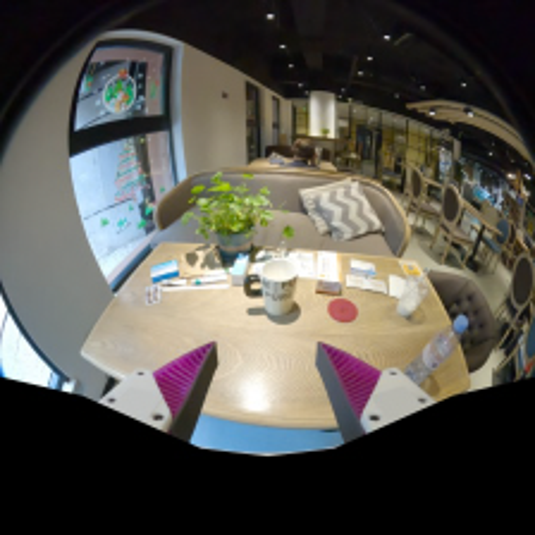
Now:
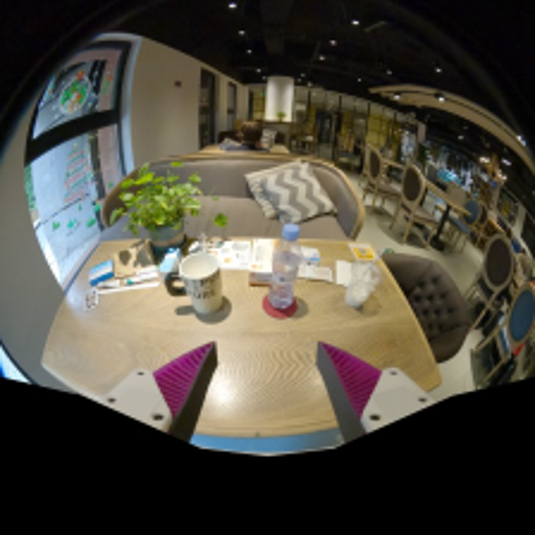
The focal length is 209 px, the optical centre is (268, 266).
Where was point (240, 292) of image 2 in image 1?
[307, 298]
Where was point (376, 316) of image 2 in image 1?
[421, 325]
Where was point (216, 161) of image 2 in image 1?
[270, 175]
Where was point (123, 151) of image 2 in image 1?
[174, 158]
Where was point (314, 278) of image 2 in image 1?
[371, 289]
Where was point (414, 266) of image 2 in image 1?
[452, 284]
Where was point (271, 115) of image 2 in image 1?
[315, 131]
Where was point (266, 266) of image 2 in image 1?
[332, 276]
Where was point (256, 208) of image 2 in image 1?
[309, 224]
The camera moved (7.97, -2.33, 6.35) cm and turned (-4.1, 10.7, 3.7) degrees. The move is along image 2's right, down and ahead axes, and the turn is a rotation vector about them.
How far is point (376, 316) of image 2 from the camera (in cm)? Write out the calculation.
Match in image 1: (421, 325)
Lens distortion: too large to triangulate
Depth ≈ 51.3 cm
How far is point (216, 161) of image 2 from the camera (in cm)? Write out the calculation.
Match in image 1: (270, 175)
Lens distortion: too large to triangulate
Depth ≈ 140.2 cm
